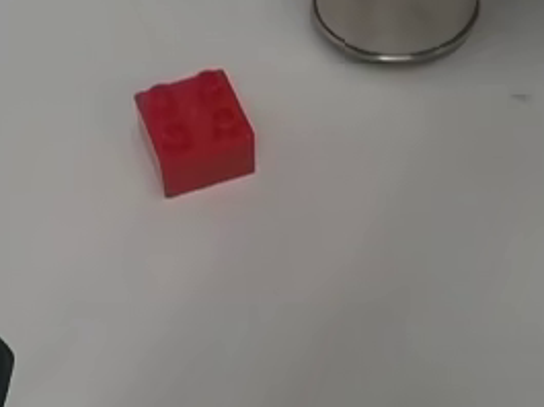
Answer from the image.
How far away from the viewer does the spot at pixel (452, 31) sit in mm? Digits only.
Answer:
297
In this picture, how far from the camera is the spot at pixel (321, 72) in mm? Digits only.
Answer:
301
Compute the depth of the spot at pixel (464, 93) in camera coordinates. I need it in mm. Digits only.
Answer:
293
What distance is the spot at pixel (222, 183) from the camera at in mm? Digits only.
Answer:
273
Where along the depth axis is the spot at pixel (204, 368), counting from the camera in mm? Digits only.
Answer:
232
Has the spot at pixel (393, 52) got more than 400 millimeters of space between it and the camera? (yes/no)
Answer:
No
